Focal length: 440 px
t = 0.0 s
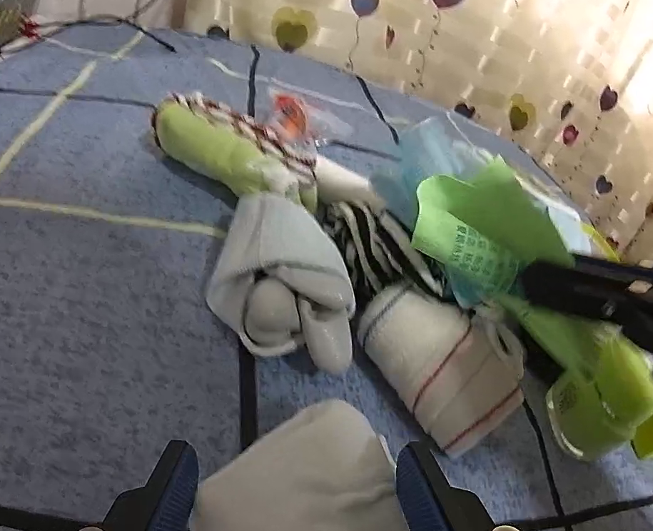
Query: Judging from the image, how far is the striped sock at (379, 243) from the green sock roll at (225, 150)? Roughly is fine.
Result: About 10 cm.
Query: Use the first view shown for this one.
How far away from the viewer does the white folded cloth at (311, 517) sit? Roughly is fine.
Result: About 10 cm.
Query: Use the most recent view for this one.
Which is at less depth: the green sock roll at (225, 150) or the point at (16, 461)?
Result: The point at (16, 461).
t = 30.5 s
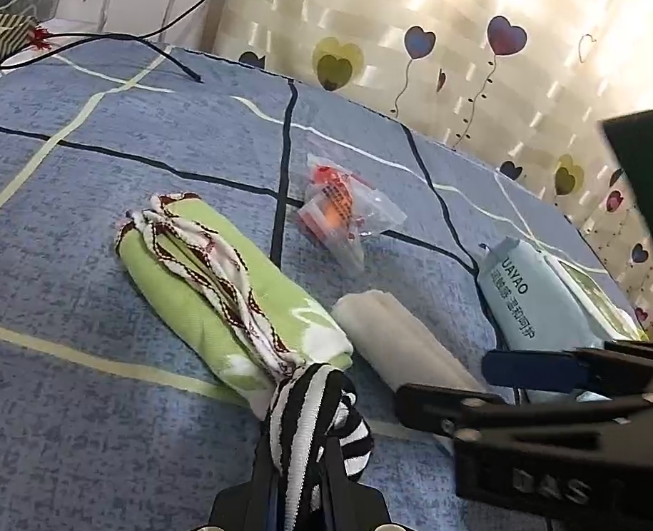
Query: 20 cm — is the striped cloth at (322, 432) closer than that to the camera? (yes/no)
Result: Yes.
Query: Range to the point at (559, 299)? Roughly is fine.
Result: About 26 cm.
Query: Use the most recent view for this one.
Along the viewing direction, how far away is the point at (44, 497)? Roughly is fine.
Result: About 11 cm.
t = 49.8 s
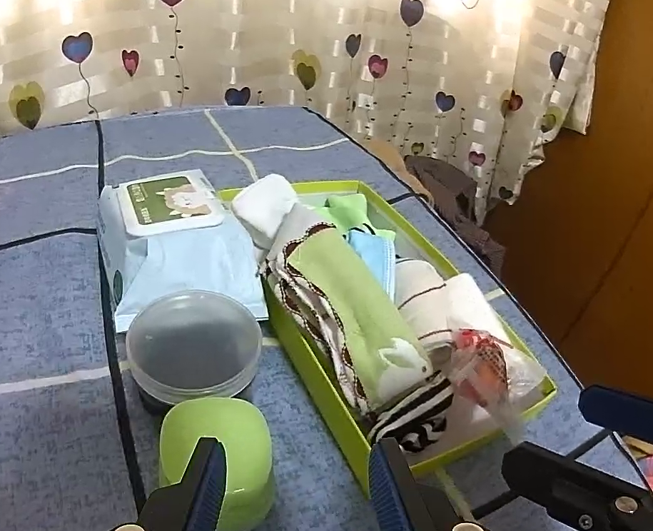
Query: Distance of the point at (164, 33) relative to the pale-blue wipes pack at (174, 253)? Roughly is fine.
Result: About 55 cm.
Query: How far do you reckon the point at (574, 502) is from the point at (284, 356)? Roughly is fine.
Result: About 21 cm.
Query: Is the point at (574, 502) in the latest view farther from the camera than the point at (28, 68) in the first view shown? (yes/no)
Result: No.
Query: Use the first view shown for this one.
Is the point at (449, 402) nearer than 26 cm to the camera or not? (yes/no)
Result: Yes.
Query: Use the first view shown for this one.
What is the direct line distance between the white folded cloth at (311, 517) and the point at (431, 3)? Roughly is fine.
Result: About 79 cm.
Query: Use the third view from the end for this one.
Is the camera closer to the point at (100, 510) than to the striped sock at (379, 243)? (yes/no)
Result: Yes.
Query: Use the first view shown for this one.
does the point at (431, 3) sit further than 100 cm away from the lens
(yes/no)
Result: No.
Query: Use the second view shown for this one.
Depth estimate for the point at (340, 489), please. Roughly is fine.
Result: About 9 cm.
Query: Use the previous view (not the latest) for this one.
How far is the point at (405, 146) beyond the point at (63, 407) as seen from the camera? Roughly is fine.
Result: About 39 cm.
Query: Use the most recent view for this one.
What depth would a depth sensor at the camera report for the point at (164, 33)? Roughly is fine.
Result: About 62 cm.
